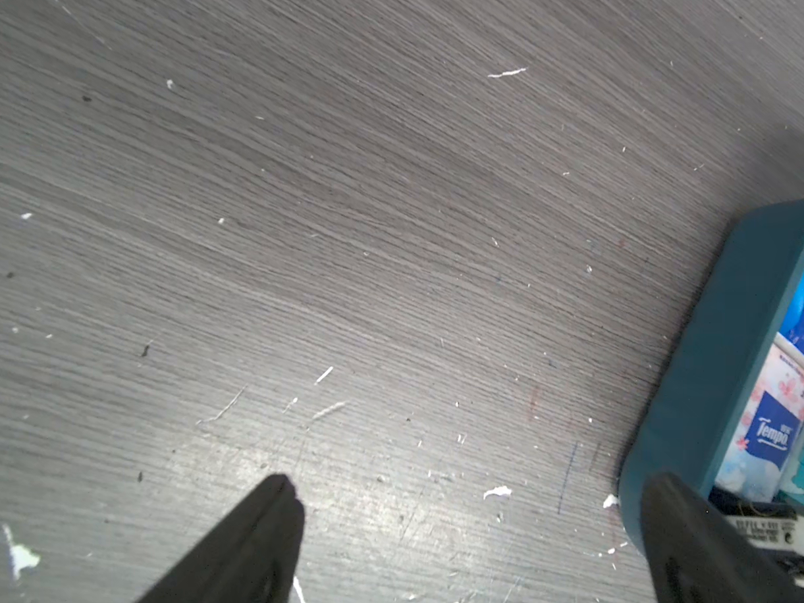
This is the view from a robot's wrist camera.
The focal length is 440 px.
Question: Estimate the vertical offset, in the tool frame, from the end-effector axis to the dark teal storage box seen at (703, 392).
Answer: down 7.9 cm

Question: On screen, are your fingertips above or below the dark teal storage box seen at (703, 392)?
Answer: below

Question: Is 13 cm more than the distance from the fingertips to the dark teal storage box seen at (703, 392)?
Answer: no

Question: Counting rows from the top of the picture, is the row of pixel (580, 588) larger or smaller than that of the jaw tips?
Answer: larger

